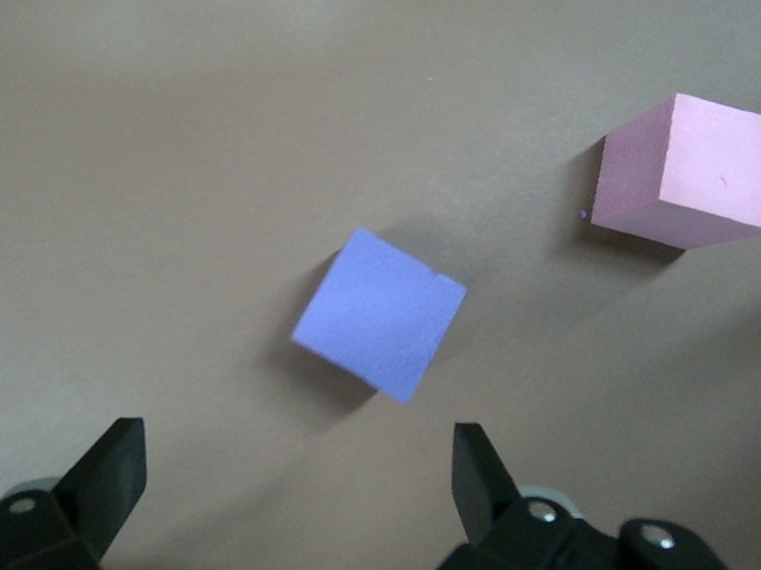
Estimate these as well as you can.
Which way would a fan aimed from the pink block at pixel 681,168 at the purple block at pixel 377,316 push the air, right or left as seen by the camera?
Left.
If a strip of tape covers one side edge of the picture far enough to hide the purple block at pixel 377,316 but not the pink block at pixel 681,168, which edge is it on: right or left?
Left.
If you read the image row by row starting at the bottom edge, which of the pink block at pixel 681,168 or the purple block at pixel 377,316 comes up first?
The purple block.
